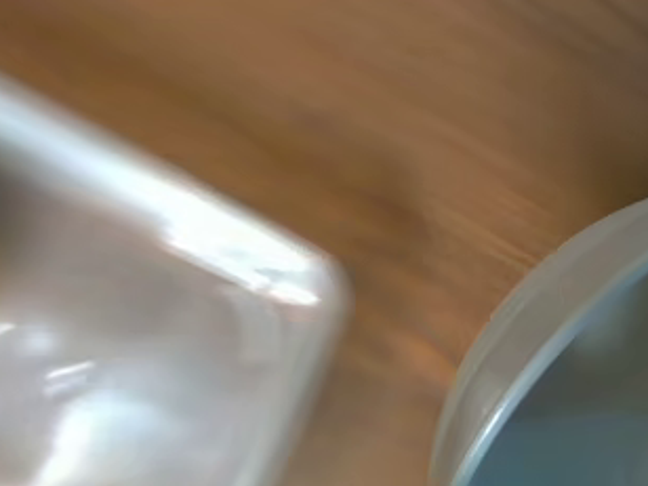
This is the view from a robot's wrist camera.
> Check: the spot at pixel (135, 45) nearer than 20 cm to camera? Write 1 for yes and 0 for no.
0
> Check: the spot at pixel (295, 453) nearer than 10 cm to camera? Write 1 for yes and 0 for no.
0
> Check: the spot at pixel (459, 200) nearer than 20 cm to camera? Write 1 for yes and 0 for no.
0
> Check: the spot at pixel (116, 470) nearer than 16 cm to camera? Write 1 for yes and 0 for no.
0
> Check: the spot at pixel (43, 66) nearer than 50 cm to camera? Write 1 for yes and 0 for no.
1
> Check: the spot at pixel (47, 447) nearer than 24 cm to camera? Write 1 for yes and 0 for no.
0
